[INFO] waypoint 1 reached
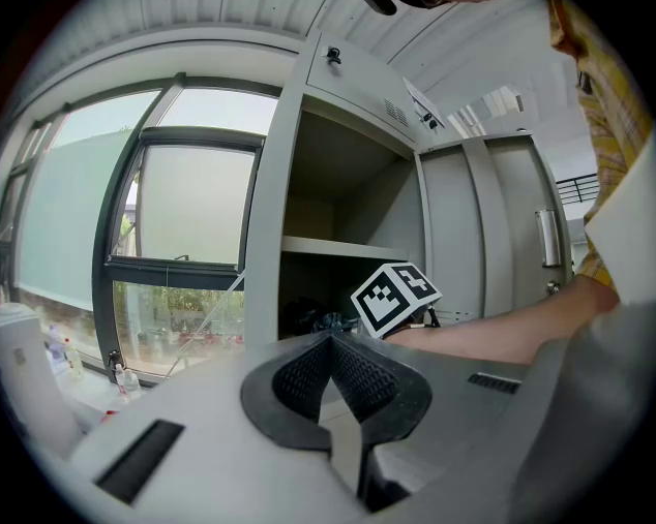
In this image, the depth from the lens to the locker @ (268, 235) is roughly 0.14 m.
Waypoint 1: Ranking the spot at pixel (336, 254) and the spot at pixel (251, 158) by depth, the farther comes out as the spot at pixel (251, 158).
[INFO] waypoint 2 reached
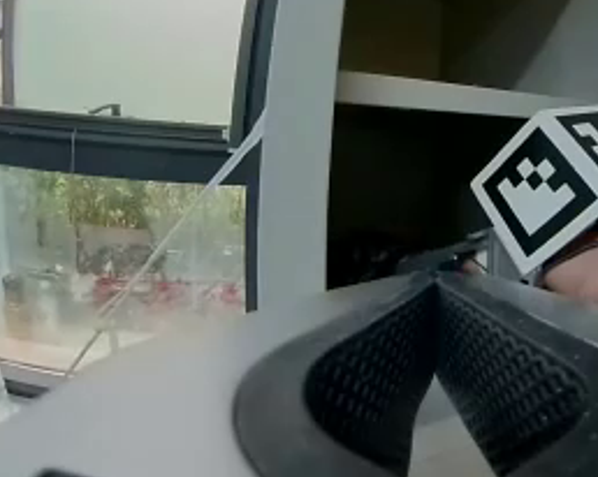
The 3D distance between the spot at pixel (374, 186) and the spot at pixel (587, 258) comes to 0.49 m.
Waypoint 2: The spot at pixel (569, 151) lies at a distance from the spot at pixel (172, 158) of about 0.85 m.
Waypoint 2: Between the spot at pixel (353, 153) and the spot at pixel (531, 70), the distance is 0.34 m.
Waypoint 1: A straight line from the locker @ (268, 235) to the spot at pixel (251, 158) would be 1.06 m long.
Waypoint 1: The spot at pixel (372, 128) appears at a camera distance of 0.23 m.
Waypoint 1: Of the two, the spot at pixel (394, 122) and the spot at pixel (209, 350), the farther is the spot at pixel (209, 350).
